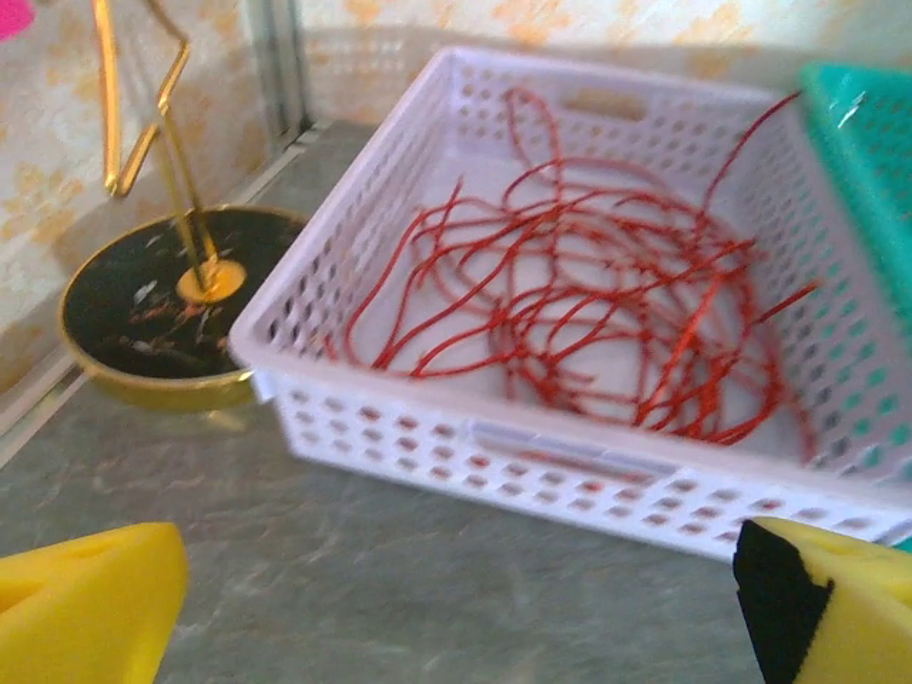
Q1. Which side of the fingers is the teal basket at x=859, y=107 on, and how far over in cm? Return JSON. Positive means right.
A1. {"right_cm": 27.6}

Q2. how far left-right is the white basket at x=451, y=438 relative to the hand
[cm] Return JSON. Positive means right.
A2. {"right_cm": -0.2}

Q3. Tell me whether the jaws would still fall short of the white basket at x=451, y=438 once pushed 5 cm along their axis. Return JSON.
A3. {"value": true}

